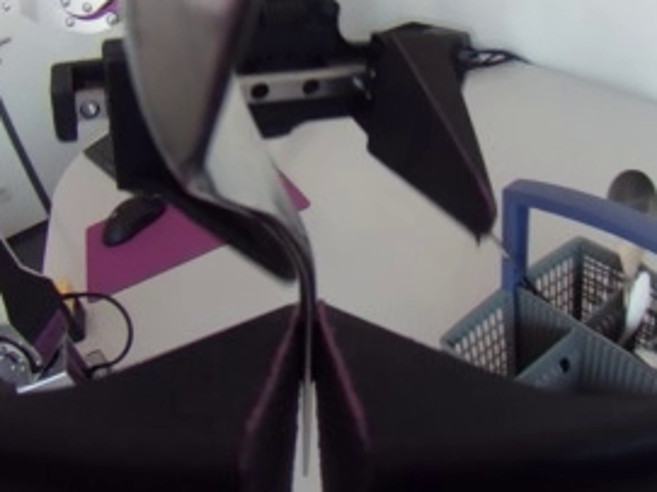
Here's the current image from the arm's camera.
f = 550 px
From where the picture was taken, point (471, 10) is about 1132 mm away.
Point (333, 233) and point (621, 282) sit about 415 mm from each other.
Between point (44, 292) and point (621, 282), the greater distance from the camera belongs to point (44, 292).
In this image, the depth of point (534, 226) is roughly 618 mm.
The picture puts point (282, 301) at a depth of 636 mm.
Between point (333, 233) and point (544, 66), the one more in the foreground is point (333, 233).
